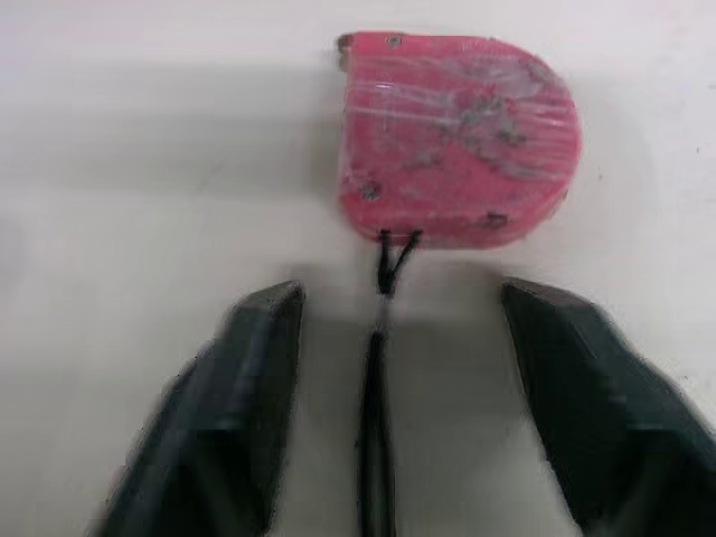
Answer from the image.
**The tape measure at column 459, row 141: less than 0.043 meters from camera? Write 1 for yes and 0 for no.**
0

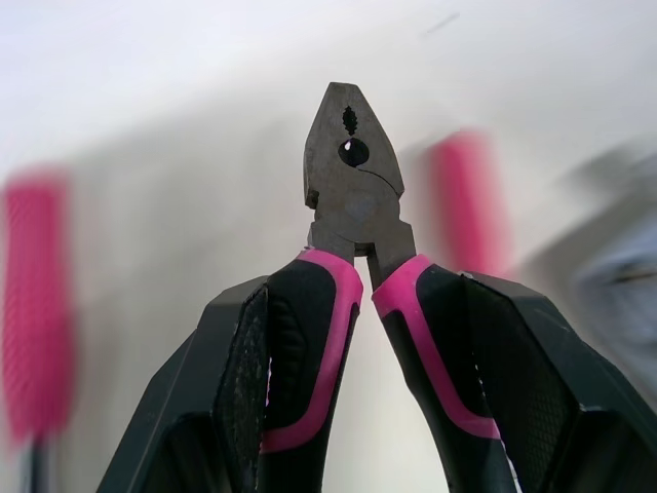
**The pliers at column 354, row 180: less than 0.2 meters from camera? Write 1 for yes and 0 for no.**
1

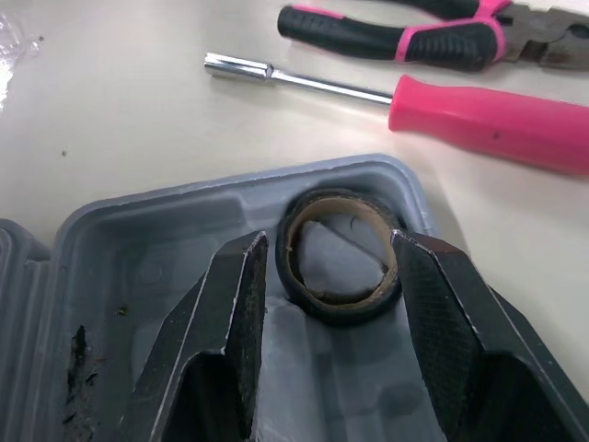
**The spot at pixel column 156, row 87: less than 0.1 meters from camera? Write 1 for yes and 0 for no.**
0

